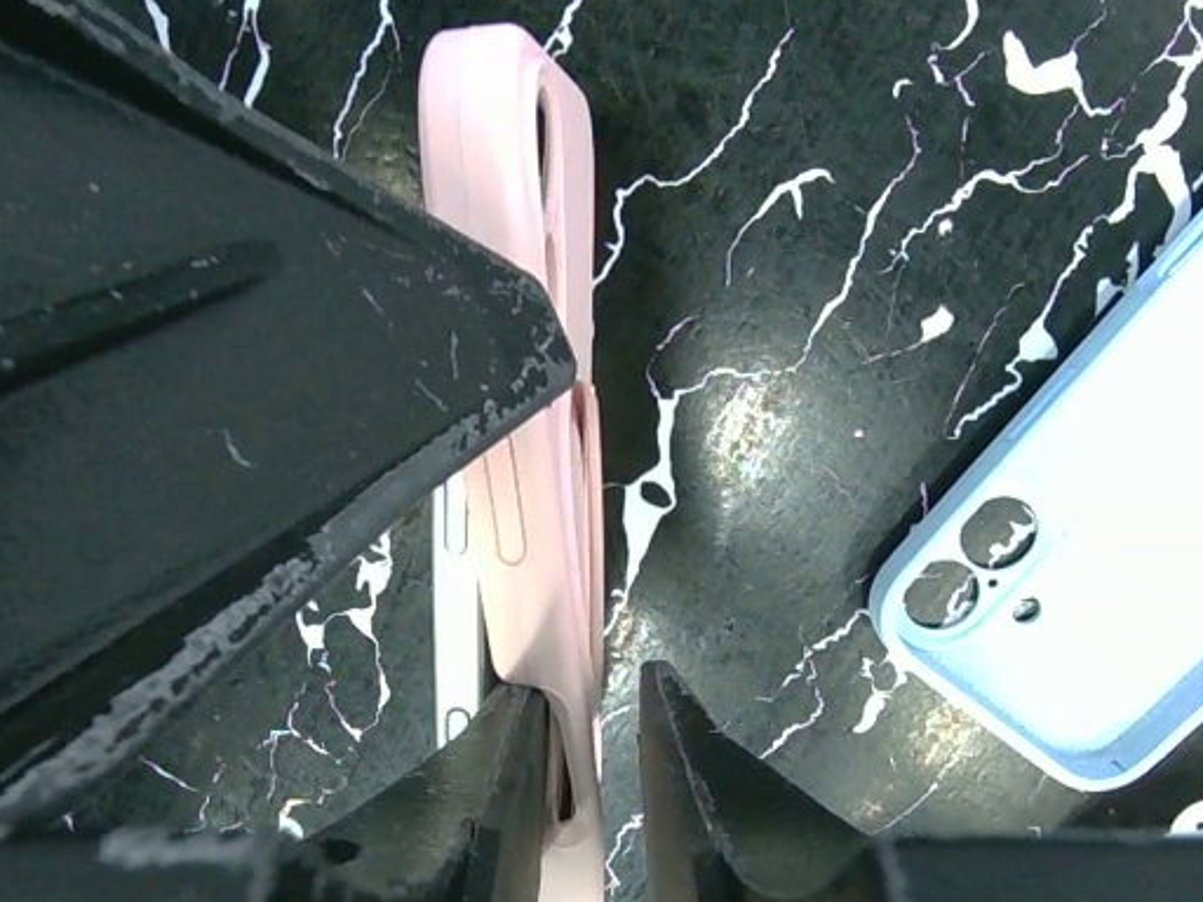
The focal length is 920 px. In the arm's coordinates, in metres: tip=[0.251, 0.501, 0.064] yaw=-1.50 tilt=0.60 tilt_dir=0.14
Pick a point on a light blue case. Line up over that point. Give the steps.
Light blue case: at (1173, 459)
Spot straight below the gripper: (590, 681)
Error right in the image ≈ 0.117 m
Error up in the image ≈ 0.028 m
Image right, in the arm's axes = (cos(yaw), sin(yaw)) = (cos(-1.50), sin(-1.50)) = (0.071, -0.997)
Image up, in the arm's axes = (-sin(yaw), cos(yaw)) = (0.997, 0.071)
Move = error right × image right + error up × image up = 0.117 × (0.071, -0.997) + 0.028 × (0.997, 0.071) = (0.036, -0.115) m
Goal = tip + move = (0.251, 0.501) + (0.036, -0.115) = (0.287, 0.386) m
Distance to move = √(0.036² + (-0.115)²) = 0.121 m
Already lined up (within 0.02 m)? 0.121 ≥ 0.02, so no
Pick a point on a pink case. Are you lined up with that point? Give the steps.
Pink case: at (485, 76)
Spot straight below the gripper: (590, 681)
Error right in the image ≈ -0.011 m
Error up in the image ≈ 0.086 m
Image right, in the arm's axes = (cos(yaw), sin(yaw)) = (cos(-1.50), sin(-1.50)) = (0.071, -0.997)
Image up, in the arm's axes = (-sin(yaw), cos(yaw)) = (0.997, 0.071)
Move = error right × image right + error up × image up = -0.011 × (0.071, -0.997) + 0.086 × (0.997, 0.071) = (0.085, 0.017) m
Goal = tip + move = (0.251, 0.501) + (0.085, 0.017) = (0.336, 0.518) m
Distance to move = √(0.085² + 0.017²) = 0.087 m
Lined up (within 0.02 m)? 0.087 ≥ 0.02, so no
